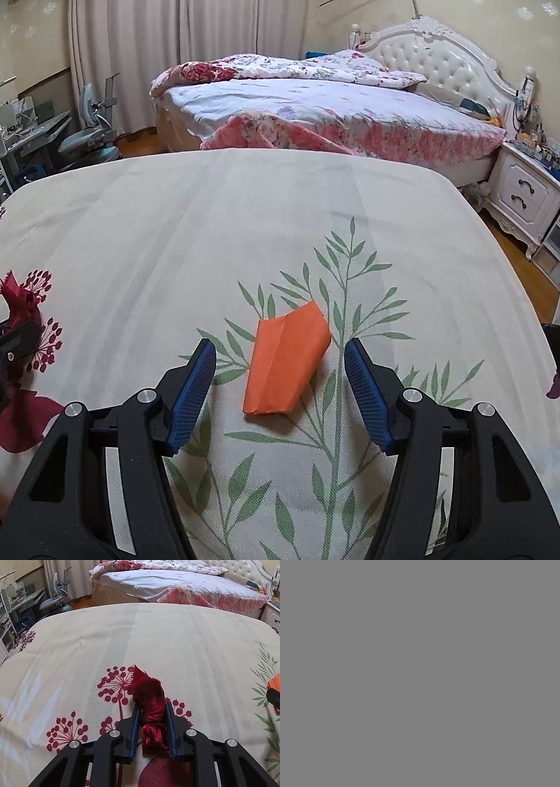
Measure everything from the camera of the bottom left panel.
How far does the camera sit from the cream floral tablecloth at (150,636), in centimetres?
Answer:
21.0 centimetres, roughly.
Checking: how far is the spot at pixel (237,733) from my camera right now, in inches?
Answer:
Approximately 4.0 inches.
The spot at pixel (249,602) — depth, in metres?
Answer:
The depth is 0.746 metres.
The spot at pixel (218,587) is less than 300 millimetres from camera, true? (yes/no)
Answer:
no
